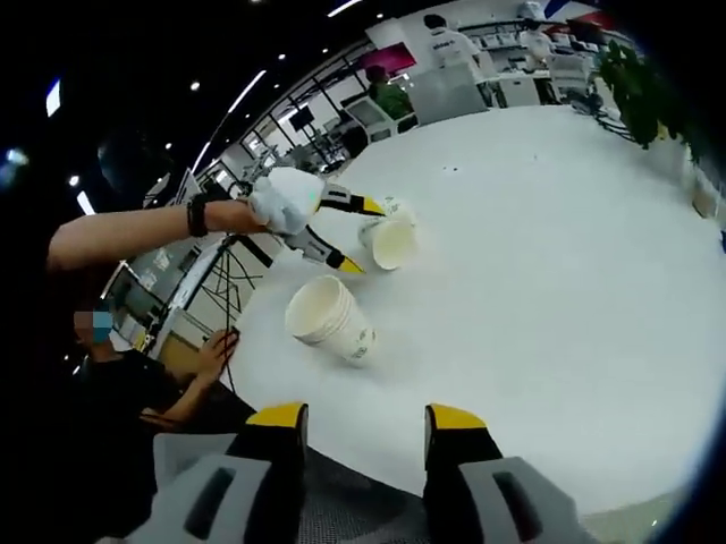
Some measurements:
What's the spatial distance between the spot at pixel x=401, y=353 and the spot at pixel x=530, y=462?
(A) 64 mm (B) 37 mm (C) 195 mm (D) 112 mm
C
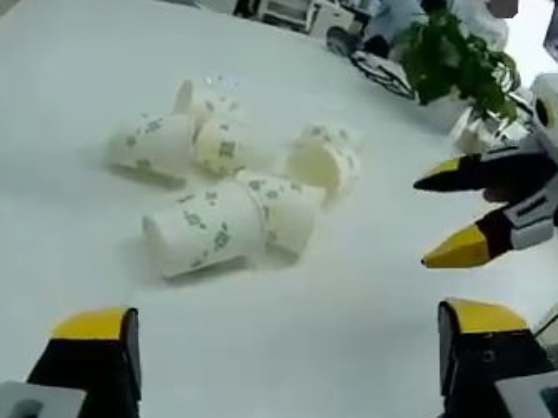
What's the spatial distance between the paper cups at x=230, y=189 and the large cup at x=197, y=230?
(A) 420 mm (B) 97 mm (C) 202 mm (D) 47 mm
D
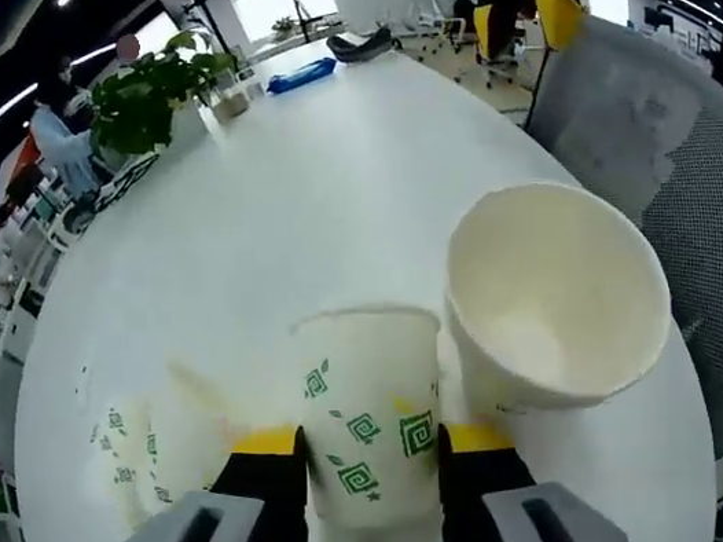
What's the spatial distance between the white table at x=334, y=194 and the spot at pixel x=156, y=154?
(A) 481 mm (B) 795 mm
B
